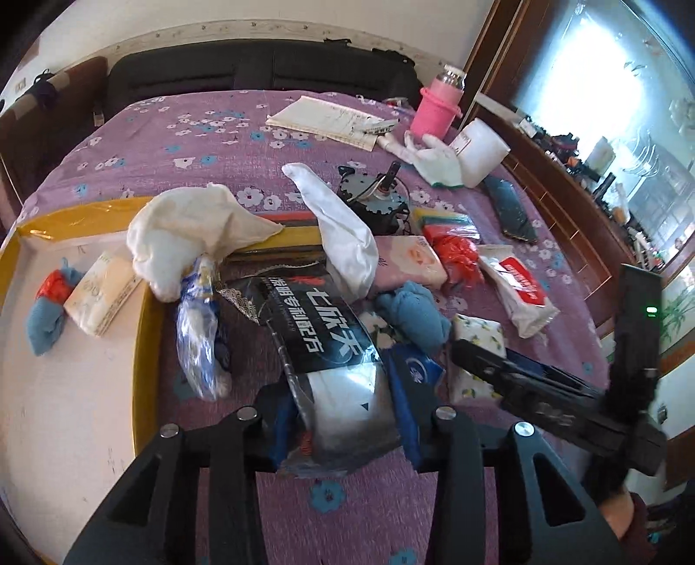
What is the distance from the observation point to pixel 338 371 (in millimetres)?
99

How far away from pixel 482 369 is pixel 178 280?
20.0cm

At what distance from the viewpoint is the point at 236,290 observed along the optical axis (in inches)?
5.33

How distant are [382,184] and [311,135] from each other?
23.4 cm

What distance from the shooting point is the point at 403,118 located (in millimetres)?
514

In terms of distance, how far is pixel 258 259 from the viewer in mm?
208

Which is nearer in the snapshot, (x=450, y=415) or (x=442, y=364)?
(x=450, y=415)

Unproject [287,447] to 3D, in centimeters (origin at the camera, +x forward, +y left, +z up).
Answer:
(7.5, 1.9, -5.0)

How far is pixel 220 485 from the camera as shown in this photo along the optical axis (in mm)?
46

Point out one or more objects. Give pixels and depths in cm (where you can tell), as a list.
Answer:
- notebook (335, 120): 42.1 cm
- white sock (343, 230): 18.3 cm
- yellow-rimmed white tray (148, 348): 12.4 cm
- black plastic packet (330, 348): 10.6 cm
- cream tissue pack (102, 296)
- white cloth (191, 235): 15.6 cm

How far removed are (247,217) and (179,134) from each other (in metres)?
0.30

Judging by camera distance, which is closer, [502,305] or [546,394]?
[546,394]

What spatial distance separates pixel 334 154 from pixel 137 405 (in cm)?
36.9

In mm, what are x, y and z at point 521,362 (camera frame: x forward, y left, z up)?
(190, -151, -60)

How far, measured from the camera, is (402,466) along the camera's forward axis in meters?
0.15

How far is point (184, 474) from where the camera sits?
0.05 m

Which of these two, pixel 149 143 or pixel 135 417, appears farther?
pixel 149 143

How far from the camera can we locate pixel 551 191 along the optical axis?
2.396 ft
